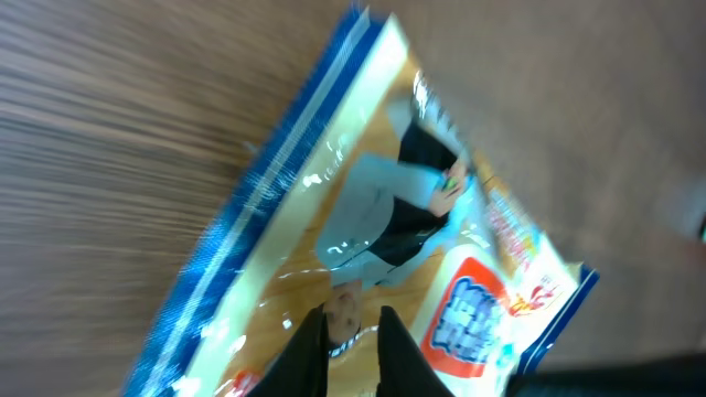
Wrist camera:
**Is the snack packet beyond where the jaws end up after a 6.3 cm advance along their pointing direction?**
Nope

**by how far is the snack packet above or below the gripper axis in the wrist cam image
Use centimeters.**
The up/down offset of the snack packet from the tool axis, in the tool frame, is 1.4 cm up.

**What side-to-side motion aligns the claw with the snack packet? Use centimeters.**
In the left-right direction, the snack packet is displaced from the claw by 0.7 cm right.

